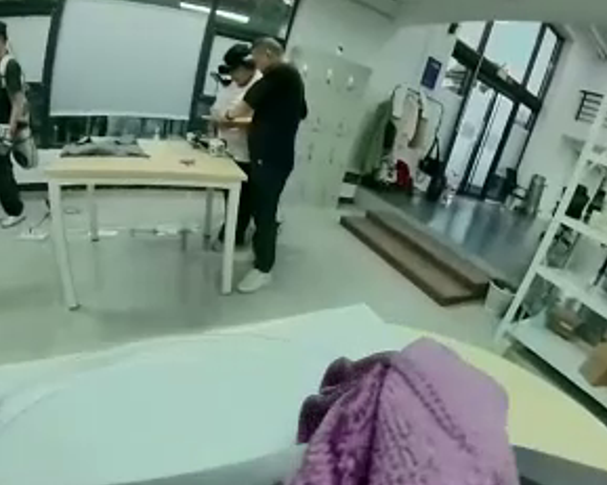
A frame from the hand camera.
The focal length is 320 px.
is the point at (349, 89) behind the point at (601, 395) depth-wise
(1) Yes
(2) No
1
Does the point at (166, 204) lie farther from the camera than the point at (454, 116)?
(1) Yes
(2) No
2
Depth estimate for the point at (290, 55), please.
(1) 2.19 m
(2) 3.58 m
2
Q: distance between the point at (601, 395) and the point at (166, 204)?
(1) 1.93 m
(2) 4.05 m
2
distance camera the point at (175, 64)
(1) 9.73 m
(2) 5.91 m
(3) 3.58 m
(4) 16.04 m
3
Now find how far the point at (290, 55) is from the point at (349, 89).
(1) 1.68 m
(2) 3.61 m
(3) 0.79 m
3
